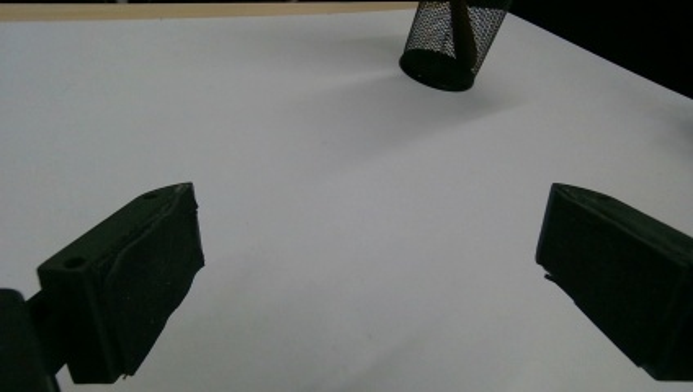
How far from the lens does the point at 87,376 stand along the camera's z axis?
0.202ft

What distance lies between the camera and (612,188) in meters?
0.289

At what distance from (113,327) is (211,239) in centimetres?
11.9

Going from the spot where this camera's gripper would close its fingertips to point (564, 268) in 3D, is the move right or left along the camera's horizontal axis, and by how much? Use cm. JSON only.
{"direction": "right", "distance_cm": 4.2}

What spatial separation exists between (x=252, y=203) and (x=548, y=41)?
58.4 centimetres

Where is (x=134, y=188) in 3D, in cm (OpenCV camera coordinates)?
(-11.3, -0.4, 18.9)

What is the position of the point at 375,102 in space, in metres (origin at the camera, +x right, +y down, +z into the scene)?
(0.025, -0.082, 0.310)

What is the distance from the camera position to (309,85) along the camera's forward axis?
1.007ft

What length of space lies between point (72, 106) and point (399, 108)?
0.239 m

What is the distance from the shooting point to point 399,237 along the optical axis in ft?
0.669

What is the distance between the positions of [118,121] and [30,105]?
0.051 m

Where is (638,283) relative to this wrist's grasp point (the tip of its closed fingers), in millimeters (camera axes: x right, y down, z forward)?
(46, 15, -44)

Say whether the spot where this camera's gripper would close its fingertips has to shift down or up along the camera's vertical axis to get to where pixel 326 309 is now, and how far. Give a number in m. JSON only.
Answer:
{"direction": "down", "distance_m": 0.050}

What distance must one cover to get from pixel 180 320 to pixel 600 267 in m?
0.146

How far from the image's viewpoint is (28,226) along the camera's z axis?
161 mm

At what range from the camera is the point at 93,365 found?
0.200 ft

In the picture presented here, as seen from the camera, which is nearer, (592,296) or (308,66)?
(592,296)

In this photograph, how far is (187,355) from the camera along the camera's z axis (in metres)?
0.137

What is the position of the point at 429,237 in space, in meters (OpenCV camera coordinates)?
(0.048, 0.025, 0.209)

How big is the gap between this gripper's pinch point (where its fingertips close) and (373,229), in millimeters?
95

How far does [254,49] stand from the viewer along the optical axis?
0.335 m

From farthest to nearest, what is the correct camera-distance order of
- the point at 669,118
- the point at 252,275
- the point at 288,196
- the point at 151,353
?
the point at 669,118, the point at 288,196, the point at 252,275, the point at 151,353

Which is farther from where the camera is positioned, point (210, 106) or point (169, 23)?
point (169, 23)

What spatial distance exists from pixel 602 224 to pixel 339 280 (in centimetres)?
12.2

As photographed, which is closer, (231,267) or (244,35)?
(231,267)

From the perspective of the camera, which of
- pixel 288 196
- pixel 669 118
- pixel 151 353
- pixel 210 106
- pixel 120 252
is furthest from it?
pixel 669 118

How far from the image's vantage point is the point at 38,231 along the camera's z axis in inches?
6.31
